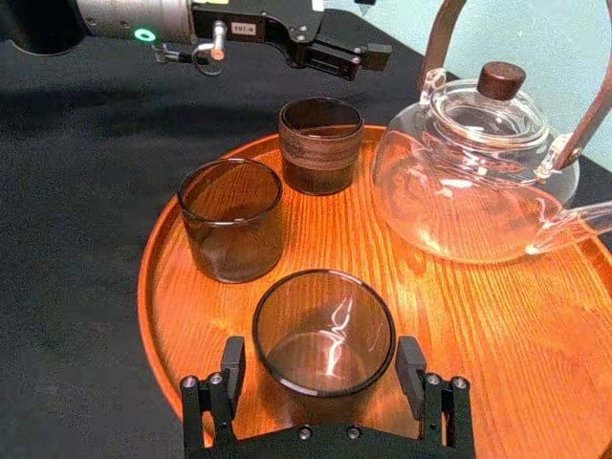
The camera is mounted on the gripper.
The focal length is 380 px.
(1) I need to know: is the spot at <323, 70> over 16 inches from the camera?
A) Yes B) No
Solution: B
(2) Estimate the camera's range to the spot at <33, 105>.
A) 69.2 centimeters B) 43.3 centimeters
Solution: B
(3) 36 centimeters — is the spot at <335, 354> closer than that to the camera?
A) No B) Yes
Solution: B
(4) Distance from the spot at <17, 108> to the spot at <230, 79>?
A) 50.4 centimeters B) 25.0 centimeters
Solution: B
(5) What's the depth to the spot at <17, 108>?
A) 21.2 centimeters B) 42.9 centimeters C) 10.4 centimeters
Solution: B
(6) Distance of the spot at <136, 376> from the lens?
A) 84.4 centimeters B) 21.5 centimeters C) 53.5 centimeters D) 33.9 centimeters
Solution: B
